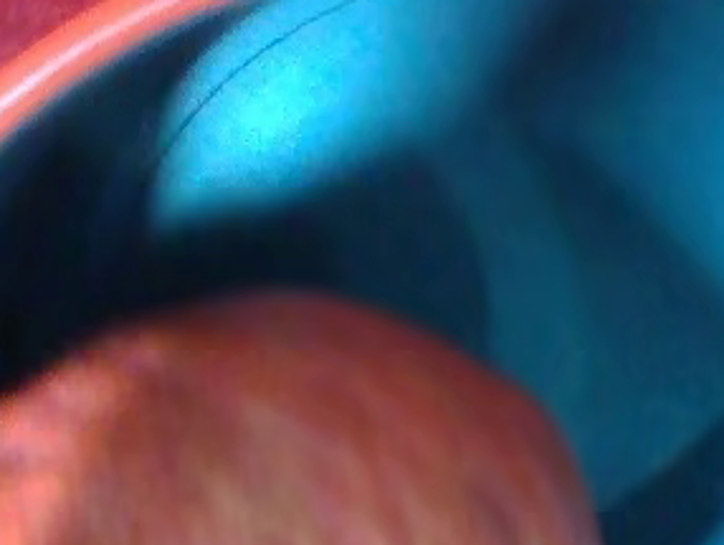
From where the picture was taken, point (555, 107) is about 19 centimeters away.
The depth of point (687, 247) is 20 centimeters.
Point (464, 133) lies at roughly 19 centimeters from the camera.
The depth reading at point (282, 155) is 19 centimeters.
